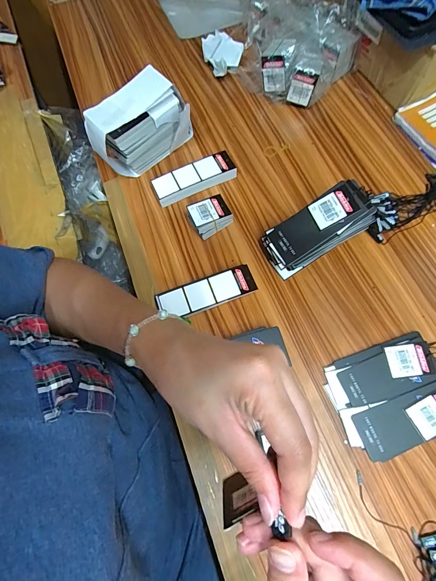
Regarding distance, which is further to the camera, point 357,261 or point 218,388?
point 357,261

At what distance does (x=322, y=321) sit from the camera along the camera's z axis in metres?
0.39

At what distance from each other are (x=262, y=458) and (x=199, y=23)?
0.77 metres

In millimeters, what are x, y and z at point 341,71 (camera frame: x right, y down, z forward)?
(208, -368, 521)

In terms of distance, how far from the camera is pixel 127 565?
0.722ft

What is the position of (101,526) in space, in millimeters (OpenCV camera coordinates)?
(-81, 164, 215)

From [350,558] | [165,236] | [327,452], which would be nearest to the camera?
[350,558]

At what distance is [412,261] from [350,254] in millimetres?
82

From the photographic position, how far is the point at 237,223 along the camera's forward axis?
436 mm

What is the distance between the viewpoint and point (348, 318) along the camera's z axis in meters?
0.39

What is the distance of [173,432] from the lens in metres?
0.41

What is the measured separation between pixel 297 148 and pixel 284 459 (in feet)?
1.51

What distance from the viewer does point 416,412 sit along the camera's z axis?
334mm

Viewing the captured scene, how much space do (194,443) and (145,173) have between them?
1.271 ft

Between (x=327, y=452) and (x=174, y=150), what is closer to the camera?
(x=327, y=452)

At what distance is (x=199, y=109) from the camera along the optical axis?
51.3cm

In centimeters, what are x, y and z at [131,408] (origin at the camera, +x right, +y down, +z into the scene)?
(-9.8, 13.5, 35.4)

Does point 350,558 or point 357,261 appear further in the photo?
point 357,261

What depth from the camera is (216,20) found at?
2.025 feet

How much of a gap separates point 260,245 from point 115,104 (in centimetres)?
26.5

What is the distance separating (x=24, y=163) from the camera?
1.618 feet

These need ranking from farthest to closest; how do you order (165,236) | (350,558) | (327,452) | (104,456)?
(165,236), (327,452), (104,456), (350,558)

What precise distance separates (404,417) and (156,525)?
28.2cm
